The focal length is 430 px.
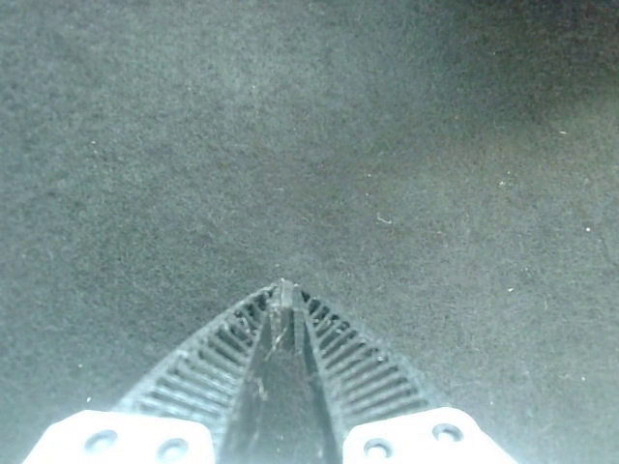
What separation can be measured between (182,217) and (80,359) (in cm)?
5.5

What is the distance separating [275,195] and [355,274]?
3.8 cm

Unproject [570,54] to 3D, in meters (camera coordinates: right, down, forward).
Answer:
(0.091, -0.066, 0.162)

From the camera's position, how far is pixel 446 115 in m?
0.157

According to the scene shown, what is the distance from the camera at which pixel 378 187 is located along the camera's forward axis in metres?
0.152

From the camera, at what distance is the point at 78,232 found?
145 mm

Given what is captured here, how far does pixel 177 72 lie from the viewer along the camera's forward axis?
15.5 cm

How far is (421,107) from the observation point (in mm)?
157

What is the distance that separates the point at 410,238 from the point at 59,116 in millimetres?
128

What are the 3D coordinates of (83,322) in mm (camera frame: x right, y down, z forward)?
(-77, 29, 141)

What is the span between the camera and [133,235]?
5.74 inches

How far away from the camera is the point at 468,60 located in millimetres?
160

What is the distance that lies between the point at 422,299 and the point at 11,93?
6.28 inches

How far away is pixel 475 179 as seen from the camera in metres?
0.154

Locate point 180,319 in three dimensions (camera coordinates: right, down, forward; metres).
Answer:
(-0.047, 0.028, 0.142)

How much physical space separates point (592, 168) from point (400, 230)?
73 mm

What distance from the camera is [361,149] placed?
0.154m

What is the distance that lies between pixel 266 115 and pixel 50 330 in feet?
0.328
